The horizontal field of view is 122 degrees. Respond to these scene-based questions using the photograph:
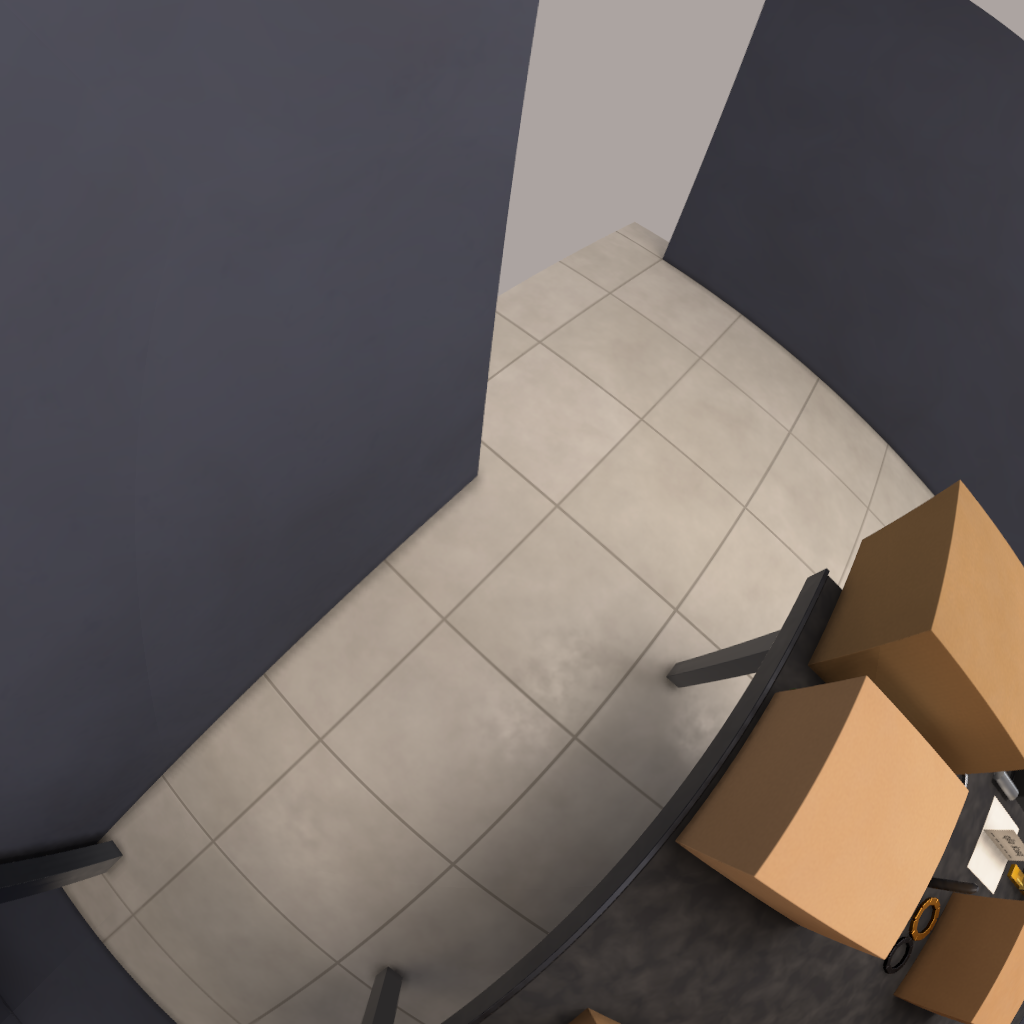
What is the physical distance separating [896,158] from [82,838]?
138.91 inches

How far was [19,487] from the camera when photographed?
1.027 ft

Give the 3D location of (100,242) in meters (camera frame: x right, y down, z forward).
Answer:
(-0.352, -0.231, 0.256)

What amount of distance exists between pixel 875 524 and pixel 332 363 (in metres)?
2.109

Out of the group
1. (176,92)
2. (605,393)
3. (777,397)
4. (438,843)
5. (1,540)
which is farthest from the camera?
(777,397)

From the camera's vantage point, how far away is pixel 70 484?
377 millimetres

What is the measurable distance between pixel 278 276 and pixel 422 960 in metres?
1.580

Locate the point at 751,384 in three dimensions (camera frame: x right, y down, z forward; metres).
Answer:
(1.045, -0.556, 1.866)

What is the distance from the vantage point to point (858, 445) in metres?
1.827

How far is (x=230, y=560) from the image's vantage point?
74.7 cm

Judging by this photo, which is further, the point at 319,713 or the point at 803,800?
the point at 319,713

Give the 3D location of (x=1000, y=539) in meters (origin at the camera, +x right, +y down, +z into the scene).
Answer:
(0.792, 0.045, 0.488)

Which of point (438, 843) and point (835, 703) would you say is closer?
point (835, 703)

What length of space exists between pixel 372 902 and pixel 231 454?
1208 millimetres

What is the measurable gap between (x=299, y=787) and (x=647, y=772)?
0.982 meters

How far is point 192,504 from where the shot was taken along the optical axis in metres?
0.583

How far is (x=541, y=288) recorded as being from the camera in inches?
76.44

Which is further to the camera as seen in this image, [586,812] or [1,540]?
[586,812]

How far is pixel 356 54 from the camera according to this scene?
0.977 ft

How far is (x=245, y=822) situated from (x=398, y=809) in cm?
46.1

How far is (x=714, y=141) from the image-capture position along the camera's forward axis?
1.503 meters

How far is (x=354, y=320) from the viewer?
61.4 centimetres

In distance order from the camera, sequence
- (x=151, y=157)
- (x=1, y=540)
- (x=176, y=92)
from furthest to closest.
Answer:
(x=1, y=540) → (x=151, y=157) → (x=176, y=92)
